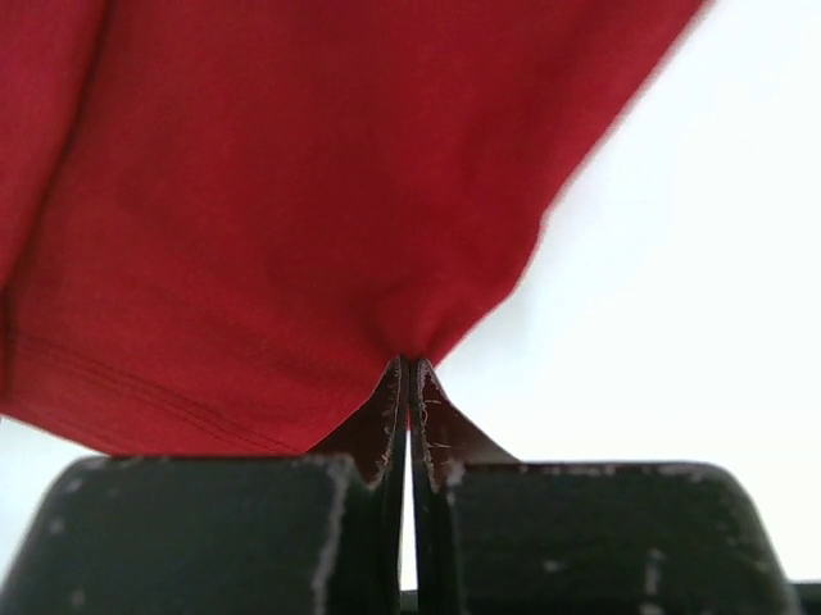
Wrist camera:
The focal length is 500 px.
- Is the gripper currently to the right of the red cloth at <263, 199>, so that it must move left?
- Yes.
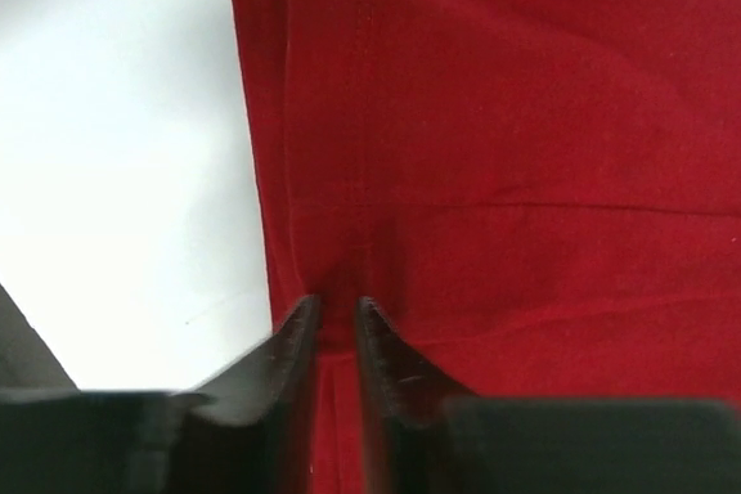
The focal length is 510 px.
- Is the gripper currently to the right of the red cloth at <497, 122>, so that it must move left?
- No.
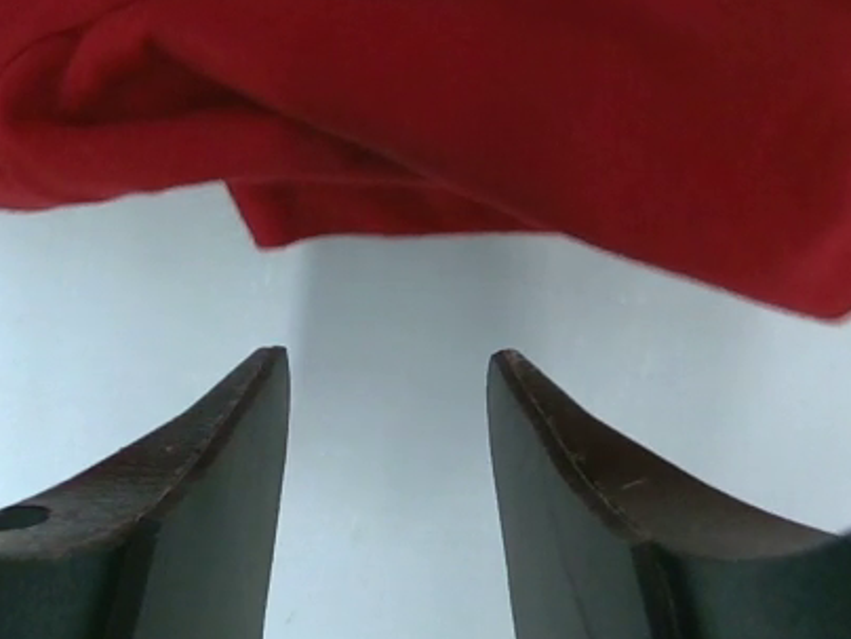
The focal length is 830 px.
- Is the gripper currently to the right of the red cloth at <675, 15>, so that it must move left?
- No.
